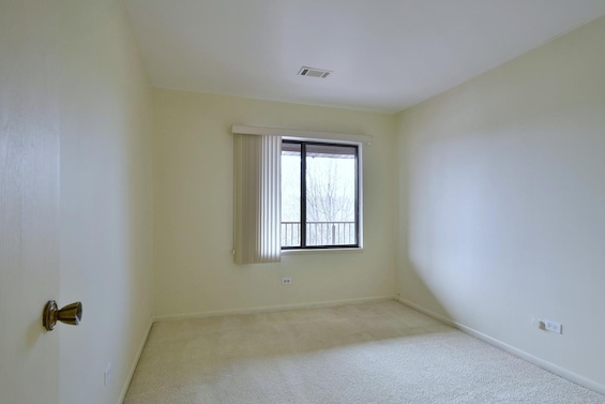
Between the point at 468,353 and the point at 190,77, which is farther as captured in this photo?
the point at 190,77

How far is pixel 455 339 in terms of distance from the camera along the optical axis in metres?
3.28

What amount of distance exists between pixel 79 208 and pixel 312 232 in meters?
3.27

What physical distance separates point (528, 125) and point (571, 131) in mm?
380

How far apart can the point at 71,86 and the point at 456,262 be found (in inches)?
149

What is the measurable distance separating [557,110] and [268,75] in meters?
2.76

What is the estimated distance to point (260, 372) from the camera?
261cm

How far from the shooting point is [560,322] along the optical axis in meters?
2.54

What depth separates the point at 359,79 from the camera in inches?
143

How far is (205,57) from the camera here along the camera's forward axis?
123 inches

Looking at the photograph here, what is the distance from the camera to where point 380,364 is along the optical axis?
8.97 feet

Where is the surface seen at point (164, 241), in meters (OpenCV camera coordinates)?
(-1.65, 0.48, 3.86)

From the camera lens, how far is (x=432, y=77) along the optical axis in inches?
139

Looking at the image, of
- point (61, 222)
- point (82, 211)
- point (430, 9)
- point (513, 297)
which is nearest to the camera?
point (61, 222)

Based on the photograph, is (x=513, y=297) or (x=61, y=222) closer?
(x=61, y=222)

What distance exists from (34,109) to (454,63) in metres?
3.45

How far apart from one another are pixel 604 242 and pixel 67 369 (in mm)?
3377

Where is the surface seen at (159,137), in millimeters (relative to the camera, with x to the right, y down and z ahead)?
(-1708, -762, 3885)

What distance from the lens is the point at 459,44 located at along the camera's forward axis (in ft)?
9.29

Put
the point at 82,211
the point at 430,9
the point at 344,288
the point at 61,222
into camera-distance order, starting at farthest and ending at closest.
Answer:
the point at 344,288, the point at 430,9, the point at 82,211, the point at 61,222

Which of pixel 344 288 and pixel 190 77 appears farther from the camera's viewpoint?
pixel 344 288

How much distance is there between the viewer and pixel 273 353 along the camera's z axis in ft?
9.73

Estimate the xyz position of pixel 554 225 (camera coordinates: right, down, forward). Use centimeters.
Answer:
(215, 20, 262)
